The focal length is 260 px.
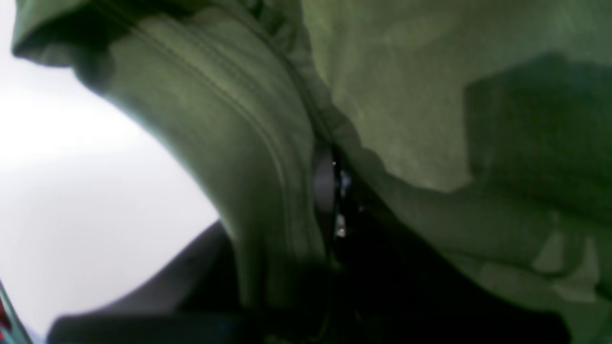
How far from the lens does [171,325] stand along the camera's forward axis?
3.8 centimetres

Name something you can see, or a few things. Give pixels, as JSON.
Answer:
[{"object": "t-shirt", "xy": [230, 110]}]
